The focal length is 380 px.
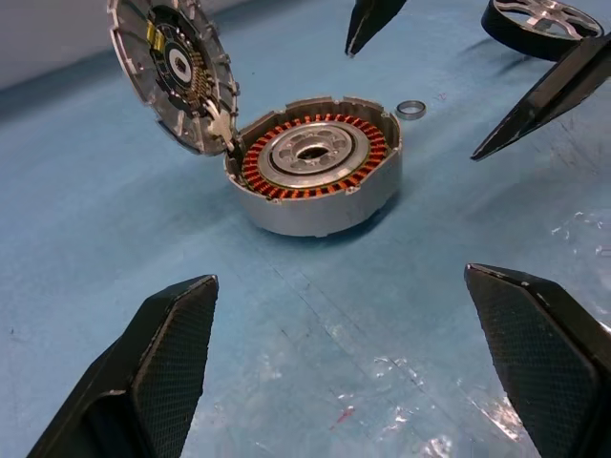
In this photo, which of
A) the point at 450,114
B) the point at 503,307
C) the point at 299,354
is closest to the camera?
the point at 503,307

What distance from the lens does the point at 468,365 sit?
14.4cm

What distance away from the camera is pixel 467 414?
0.133 meters

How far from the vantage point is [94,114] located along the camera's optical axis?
1.185 ft

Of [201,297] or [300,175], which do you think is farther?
[300,175]

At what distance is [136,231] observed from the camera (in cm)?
23.3

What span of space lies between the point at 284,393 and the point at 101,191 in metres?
0.208

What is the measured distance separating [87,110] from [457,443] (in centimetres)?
41.1

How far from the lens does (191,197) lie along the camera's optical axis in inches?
9.69

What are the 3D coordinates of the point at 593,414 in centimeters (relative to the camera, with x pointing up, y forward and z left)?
(-3.0, 6.2, -4.7)

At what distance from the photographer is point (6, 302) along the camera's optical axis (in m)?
0.209

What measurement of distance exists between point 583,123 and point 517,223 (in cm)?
10.2

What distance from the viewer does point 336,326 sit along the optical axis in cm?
16.5

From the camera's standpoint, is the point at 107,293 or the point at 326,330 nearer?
the point at 326,330

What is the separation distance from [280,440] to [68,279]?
0.157 metres

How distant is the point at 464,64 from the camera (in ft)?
1.005

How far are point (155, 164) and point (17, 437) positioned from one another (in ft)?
0.614

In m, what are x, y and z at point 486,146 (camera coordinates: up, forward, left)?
(0.038, 0.163, -0.078)

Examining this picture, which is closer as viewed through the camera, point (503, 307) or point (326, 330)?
point (503, 307)

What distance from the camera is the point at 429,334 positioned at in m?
0.155

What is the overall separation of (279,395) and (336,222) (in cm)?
8.5

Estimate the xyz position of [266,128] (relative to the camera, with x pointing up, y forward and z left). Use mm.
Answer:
(67, 242, 25)

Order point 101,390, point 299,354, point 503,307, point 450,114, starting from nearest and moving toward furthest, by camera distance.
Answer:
point 101,390 < point 503,307 < point 299,354 < point 450,114
